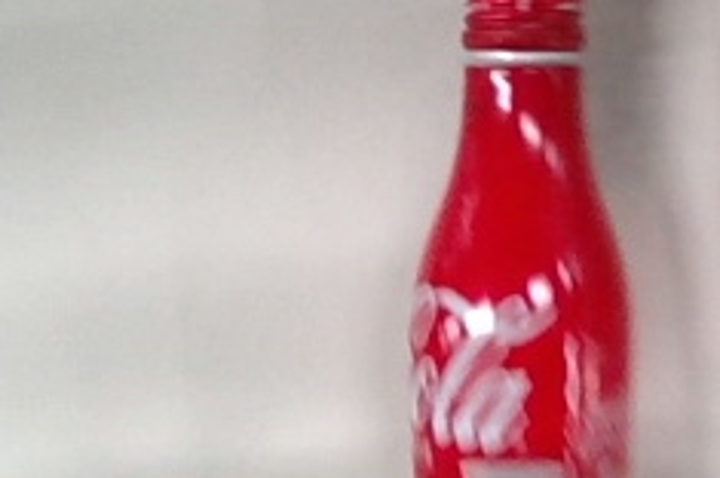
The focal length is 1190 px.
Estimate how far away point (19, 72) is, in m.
0.34
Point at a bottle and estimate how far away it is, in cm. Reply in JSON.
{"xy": [522, 295], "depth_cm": 28.0}
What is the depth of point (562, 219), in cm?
28.6
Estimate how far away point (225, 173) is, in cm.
33.5
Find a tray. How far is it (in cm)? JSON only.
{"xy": [38, 200], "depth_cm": 34.5}
